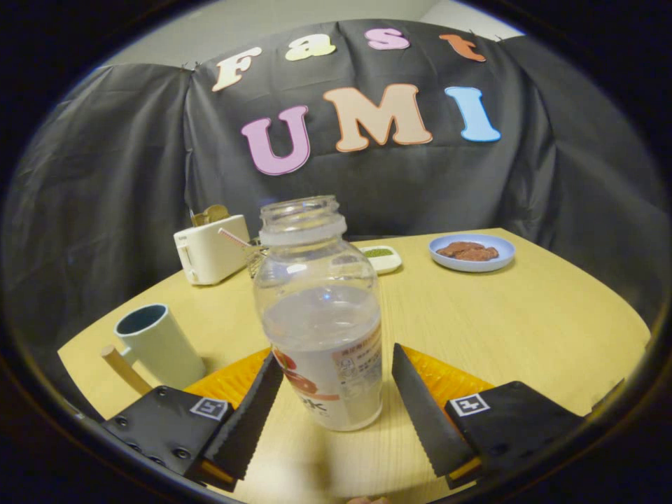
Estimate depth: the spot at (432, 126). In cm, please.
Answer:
Roughly 63.4cm from the viewpoint.
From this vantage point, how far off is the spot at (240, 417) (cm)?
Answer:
Its depth is about 6.2cm.
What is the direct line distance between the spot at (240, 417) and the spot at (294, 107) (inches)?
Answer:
It's about 38.9in.
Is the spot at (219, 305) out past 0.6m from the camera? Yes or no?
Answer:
no
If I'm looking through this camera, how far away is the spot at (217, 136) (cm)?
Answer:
Estimated at 84.7cm.
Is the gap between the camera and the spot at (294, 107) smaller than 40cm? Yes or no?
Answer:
no
